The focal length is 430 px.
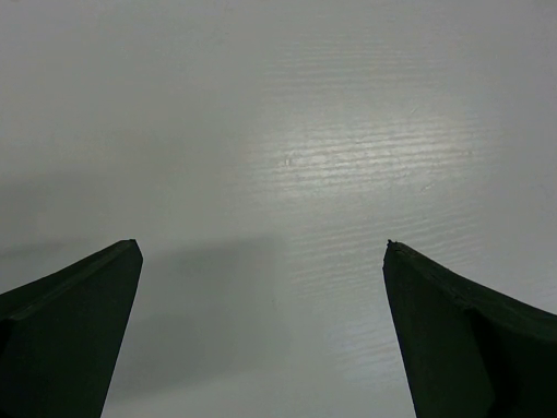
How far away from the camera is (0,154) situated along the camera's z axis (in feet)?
0.695

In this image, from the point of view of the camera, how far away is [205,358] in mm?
237

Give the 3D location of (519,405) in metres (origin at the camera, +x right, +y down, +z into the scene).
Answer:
(0.038, 0.031, 0.068)

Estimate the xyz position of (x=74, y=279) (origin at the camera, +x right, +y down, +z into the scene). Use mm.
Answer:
(-51, 18, 106)

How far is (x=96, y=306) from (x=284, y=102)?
158 millimetres

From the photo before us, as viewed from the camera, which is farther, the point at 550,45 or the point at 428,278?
the point at 550,45

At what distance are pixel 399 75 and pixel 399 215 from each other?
8.3cm

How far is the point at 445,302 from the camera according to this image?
96 mm

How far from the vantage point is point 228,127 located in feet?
0.764

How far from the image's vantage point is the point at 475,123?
262 millimetres

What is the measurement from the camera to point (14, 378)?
0.266 feet

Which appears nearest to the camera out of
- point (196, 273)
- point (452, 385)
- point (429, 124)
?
point (452, 385)

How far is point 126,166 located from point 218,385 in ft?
0.428

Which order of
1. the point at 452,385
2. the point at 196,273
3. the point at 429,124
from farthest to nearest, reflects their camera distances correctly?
the point at 429,124, the point at 196,273, the point at 452,385

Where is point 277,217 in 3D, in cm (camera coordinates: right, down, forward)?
(0.0, 0.5, 24.1)

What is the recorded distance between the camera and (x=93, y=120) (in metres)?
0.219

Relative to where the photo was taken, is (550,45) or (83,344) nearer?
(83,344)

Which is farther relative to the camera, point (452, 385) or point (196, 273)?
point (196, 273)

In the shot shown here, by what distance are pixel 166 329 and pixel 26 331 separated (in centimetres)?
15.3

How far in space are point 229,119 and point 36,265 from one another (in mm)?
126

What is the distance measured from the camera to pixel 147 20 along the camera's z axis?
22.2cm

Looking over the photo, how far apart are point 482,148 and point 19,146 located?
262 mm

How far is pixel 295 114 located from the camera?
24.0 centimetres
